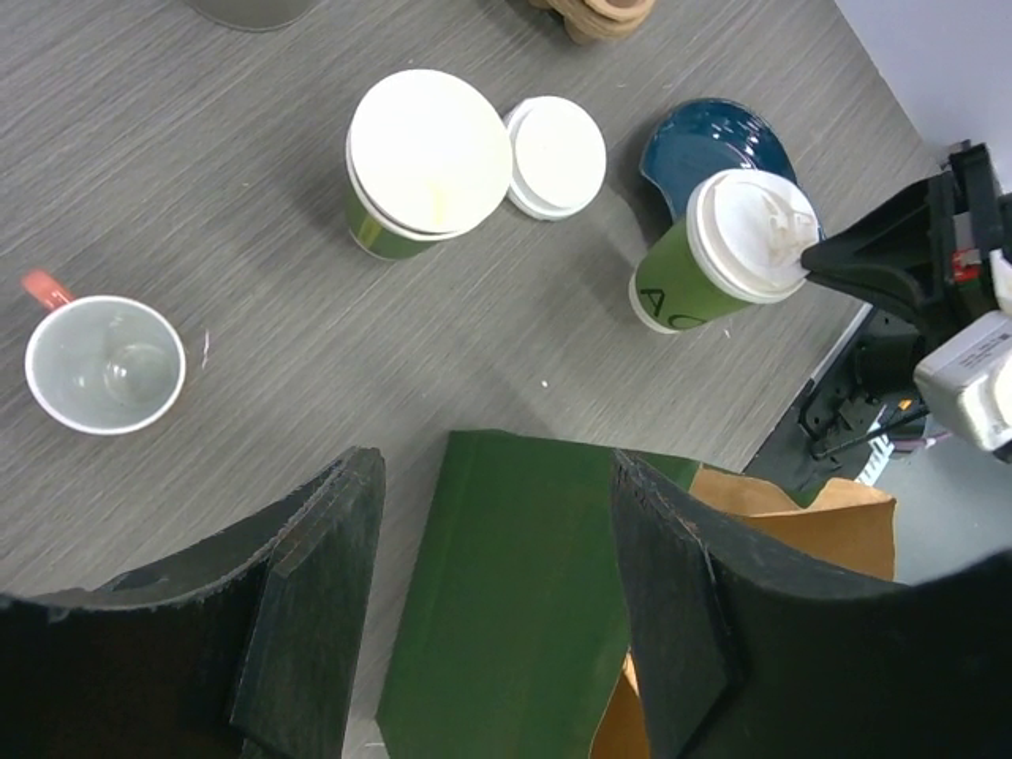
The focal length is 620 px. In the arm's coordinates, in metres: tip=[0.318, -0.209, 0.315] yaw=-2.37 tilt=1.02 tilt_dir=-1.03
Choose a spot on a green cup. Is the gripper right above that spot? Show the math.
Green cup: at (729, 256)
Going straight down, the gripper lands at: (347, 449)
Gap right in the picture ~ 0.203 m
Gap up in the picture ~ 0.114 m
Picture right, in the arm's axes = (cos(yaw), sin(yaw)) = (cos(-2.37), sin(-2.37)) = (-0.717, -0.697)
Picture up, in the arm's axes = (-sin(yaw), cos(yaw)) = (0.697, -0.717)
Move = gap right * picture right + gap up * picture up = 0.203 * (-0.717, -0.697) + 0.114 * (0.697, -0.717) = (-0.066, -0.223) m
New position = tip + move = (0.318, -0.209) + (-0.066, -0.223) = (0.252, -0.432) m
Distance to move = sqrt((-0.066)**2 + (-0.223)**2) = 0.233 m
Lined up (within 0.02 m)? 0.233 >= 0.02, so no
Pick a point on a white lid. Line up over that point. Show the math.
White lid: at (430, 151)
Going straight down, the gripper lands at: (347, 449)
Gap right in the picture ~ 0.025 m
Gap up in the picture ~ 0.159 m
Picture right, in the arm's axes = (cos(yaw), sin(yaw)) = (cos(-2.37), sin(-2.37)) = (-0.717, -0.697)
Picture up, in the arm's axes = (-sin(yaw), cos(yaw)) = (0.697, -0.717)
Move = gap right * picture right + gap up * picture up = 0.025 * (-0.717, -0.697) + 0.159 * (0.697, -0.717) = (0.093, -0.131) m
New position = tip + move = (0.318, -0.209) + (0.093, -0.131) = (0.411, -0.340) m
Distance to move = sqrt(0.093**2 + (-0.131)**2) = 0.161 m
Lined up to begin with (within 0.02 m)? 0.161 >= 0.02, so no
